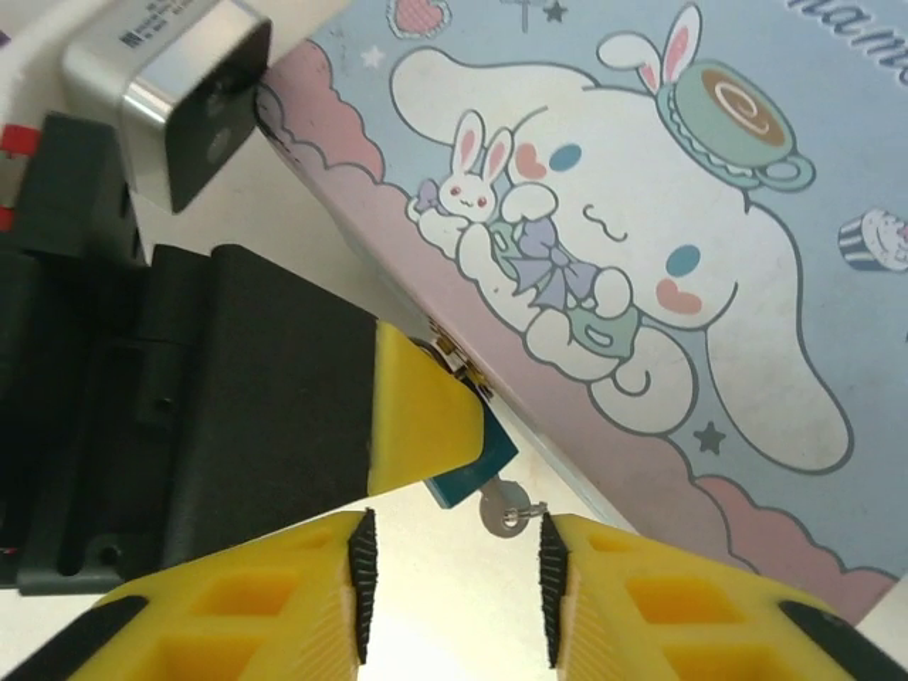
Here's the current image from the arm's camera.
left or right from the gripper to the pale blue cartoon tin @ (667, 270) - right
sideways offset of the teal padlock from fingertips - 0.9 cm right
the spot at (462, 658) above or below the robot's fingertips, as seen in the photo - below
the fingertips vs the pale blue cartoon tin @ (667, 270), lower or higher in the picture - lower
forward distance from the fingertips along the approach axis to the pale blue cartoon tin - 4.6 cm
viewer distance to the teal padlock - 14.2 cm
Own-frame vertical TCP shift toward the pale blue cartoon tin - up
